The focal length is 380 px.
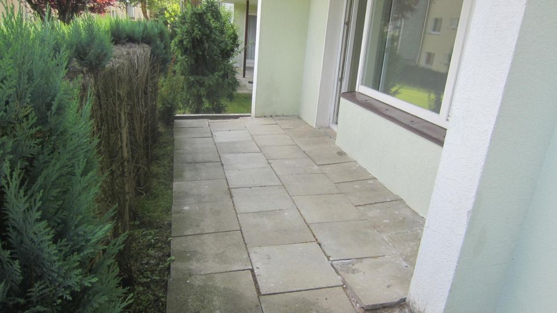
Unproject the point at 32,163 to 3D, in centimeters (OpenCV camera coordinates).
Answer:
(-83, 2, 127)

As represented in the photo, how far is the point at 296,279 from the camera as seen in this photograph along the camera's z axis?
9.29 ft

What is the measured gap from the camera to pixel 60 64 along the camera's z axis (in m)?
1.56

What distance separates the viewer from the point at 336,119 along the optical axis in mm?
7082

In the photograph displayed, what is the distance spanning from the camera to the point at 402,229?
361cm

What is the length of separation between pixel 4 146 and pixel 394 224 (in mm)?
3320

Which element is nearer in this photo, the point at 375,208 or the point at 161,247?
the point at 161,247

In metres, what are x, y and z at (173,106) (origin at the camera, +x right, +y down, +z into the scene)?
(-1.92, -0.92, 6.91)

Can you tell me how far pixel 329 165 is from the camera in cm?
523

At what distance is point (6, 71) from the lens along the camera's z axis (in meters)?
1.21

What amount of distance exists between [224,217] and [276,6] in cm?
504

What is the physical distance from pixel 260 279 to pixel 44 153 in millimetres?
1905

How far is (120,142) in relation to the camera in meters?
3.26

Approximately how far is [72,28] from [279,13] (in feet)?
16.0

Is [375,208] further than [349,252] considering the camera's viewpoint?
Yes

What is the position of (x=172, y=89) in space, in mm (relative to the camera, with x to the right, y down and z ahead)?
(-2038, -1283, 7211)

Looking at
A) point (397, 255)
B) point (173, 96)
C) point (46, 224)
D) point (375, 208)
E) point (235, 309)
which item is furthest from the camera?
point (173, 96)

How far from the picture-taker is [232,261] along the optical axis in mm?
3014

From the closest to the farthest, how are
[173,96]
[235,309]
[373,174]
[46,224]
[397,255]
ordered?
1. [46,224]
2. [235,309]
3. [397,255]
4. [373,174]
5. [173,96]

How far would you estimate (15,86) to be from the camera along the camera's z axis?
4.07 ft

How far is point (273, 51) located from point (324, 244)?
5.14m

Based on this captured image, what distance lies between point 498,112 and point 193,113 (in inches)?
271

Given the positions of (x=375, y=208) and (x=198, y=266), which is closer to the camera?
(x=198, y=266)
